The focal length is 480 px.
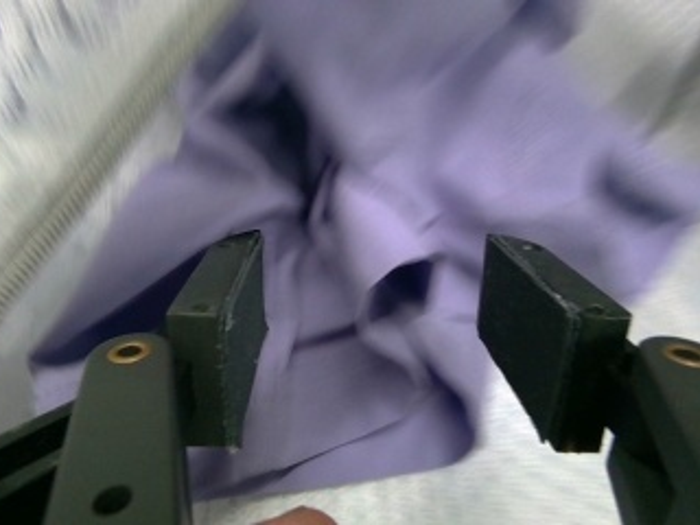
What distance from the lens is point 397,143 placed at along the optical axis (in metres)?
0.165

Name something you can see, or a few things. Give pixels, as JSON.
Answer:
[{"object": "crumpled cloth", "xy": [388, 219]}]

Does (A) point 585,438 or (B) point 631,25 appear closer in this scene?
(A) point 585,438

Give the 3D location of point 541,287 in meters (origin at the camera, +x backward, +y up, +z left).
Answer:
(-0.085, -0.004, -0.034)

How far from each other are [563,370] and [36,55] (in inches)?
6.53

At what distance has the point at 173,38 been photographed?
0.507 feet

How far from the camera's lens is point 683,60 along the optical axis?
216 mm

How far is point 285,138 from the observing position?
6.19 inches

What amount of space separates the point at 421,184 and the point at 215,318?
106mm

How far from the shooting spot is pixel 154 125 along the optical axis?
0.438 ft

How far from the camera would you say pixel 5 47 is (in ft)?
0.454

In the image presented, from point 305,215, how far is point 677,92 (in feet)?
0.576

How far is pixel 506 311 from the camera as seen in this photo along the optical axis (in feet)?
0.314

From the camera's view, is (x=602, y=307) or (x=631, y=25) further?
(x=631, y=25)

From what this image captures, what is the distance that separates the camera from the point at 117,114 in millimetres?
140

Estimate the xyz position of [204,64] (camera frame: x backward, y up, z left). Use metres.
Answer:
(-0.148, 0.063, 0.046)

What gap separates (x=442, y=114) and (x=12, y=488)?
160 millimetres

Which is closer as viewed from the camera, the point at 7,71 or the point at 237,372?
the point at 237,372
